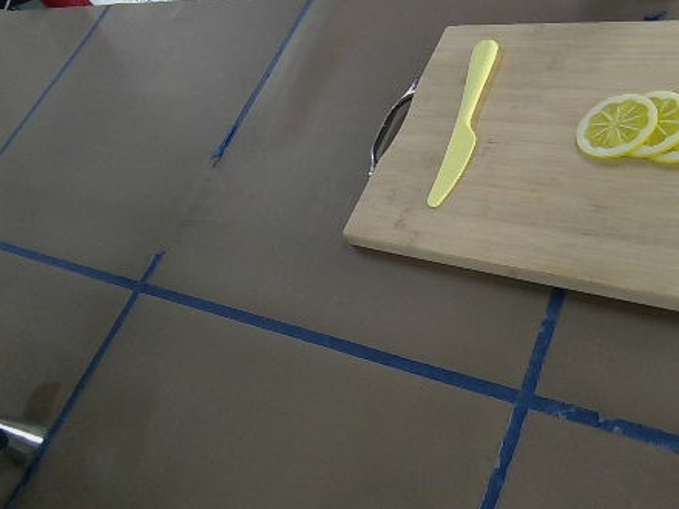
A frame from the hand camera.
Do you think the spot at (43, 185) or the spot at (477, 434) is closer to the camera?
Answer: That would be the spot at (477, 434).
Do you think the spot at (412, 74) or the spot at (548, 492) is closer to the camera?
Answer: That would be the spot at (548, 492).
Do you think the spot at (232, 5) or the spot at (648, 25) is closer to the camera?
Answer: That would be the spot at (648, 25).
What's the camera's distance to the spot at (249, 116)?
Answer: Close to 30.3 inches.
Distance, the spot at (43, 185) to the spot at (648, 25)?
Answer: Just about 27.7 inches.
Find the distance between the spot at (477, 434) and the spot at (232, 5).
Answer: That's roughly 26.0 inches.
